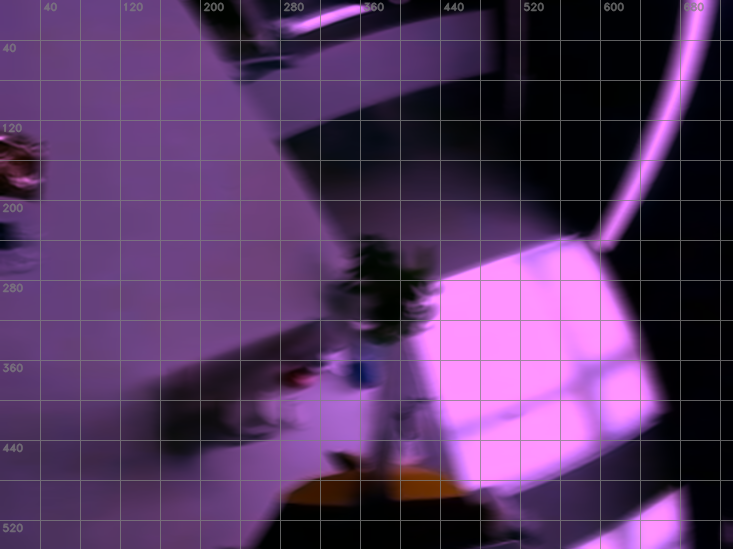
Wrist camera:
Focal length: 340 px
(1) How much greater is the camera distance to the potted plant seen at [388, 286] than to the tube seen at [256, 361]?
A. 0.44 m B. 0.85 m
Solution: B
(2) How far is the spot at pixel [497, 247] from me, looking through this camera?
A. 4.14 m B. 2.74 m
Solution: B
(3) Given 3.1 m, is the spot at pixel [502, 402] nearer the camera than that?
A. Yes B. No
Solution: A
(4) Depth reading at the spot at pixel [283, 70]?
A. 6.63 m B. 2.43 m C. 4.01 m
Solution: B
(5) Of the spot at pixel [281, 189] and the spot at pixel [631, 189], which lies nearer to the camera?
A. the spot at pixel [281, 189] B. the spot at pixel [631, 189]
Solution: A
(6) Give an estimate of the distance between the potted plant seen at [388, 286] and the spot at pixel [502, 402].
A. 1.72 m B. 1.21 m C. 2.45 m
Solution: A
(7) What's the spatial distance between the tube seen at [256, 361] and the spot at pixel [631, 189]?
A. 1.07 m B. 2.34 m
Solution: B
